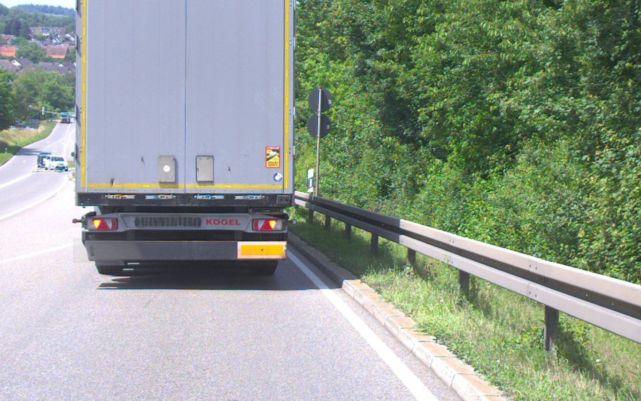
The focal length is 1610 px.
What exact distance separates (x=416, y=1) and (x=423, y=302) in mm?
17777

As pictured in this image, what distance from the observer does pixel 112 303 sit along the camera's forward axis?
55.7 feet

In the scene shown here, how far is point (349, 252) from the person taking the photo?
24.7 metres

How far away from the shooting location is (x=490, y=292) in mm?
15399

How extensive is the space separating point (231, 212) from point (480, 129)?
34.3 feet

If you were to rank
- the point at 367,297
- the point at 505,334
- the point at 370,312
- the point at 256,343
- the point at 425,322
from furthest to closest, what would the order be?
the point at 367,297, the point at 370,312, the point at 425,322, the point at 256,343, the point at 505,334

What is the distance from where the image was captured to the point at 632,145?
19.3 meters

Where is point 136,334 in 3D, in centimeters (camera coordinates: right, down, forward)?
(-159, 116, 1395)

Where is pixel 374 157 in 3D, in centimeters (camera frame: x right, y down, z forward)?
(156, -123, 4618)

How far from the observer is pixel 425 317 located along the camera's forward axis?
14.6 meters

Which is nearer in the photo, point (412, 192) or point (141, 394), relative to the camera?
point (141, 394)

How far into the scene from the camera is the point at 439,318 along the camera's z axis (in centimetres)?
1407

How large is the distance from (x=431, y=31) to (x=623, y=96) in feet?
45.3

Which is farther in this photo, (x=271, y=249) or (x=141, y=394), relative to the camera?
(x=271, y=249)

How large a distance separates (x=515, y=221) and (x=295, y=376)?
1442 centimetres

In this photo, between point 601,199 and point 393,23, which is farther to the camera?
point 393,23

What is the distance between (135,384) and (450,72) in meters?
19.3

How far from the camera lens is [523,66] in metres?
29.3

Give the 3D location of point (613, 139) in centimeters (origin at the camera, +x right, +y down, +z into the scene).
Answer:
(361, -74, 1995)

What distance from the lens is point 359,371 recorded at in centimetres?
1180

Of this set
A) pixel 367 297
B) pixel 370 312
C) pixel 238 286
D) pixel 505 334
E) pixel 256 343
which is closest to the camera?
pixel 505 334

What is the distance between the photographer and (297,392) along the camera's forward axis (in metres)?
10.6

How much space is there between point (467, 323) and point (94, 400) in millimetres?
4219
